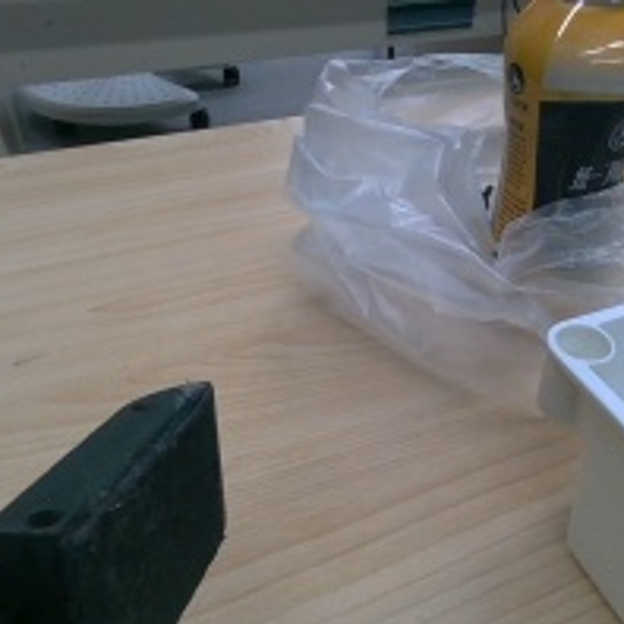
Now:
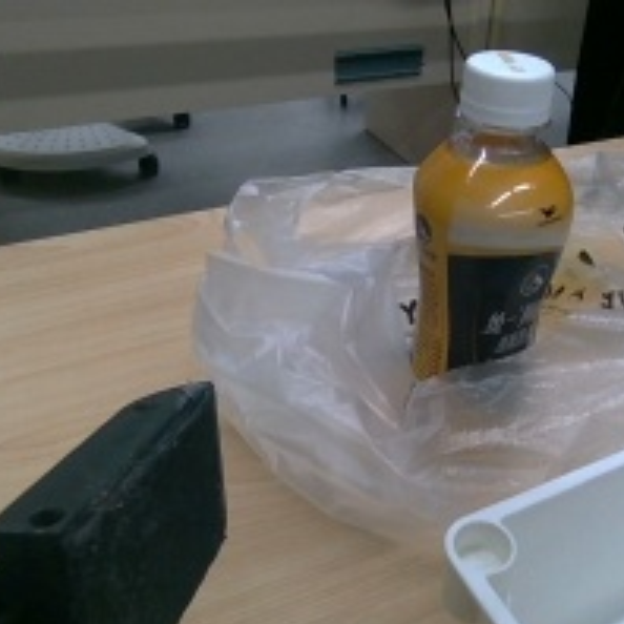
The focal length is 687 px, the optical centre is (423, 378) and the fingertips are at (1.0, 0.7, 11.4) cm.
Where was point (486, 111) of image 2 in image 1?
out of view
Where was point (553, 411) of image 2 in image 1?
out of view
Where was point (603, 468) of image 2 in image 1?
out of view
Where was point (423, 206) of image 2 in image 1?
[517, 55]
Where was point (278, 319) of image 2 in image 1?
[372, 174]
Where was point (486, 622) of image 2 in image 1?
[589, 402]
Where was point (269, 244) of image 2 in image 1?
[358, 112]
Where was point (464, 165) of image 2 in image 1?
[561, 12]
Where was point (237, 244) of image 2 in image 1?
[333, 102]
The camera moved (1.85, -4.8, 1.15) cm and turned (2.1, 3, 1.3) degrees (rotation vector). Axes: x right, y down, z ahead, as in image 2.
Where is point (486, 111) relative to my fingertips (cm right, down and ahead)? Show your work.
Match in image 1: out of view, so can't triangulate
Estimated depth ≈ 21.8 cm
Right of the camera = (x − centre x) × depth / focal length = (486 − 423) × 21.8 / 687 = 2.0 cm
Down from the camera = (y − centre y) × depth / focal length = (111 − 378) × 21.8 / 687 = -8.5 cm
From the fingertips = (right, down, depth) − fingertips = (2.0, -8.5, 21.8) − (1.0, 0.7, 11.4) = (1.0, -9.2, 10.4) cm
Is that point where the fingertips would close? no
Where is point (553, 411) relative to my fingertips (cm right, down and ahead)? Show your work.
Match in image 1: out of view, so can't triangulate
Estimated depth ≈ 20.6 cm
Right of the camera = (x − centre x) × depth / focal length = (553 − 423) × 20.6 / 687 = 3.9 cm
Down from the camera = (y − centre y) × depth / focal length = (411 − 378) × 20.6 / 687 = 1.0 cm
From the fingertips = (right, down, depth) − fingertips = (3.9, 1.0, 20.6) − (1.0, 0.7, 11.4) = (2.9, 0.3, 9.2) cm
Is that point where the fingertips would close? no
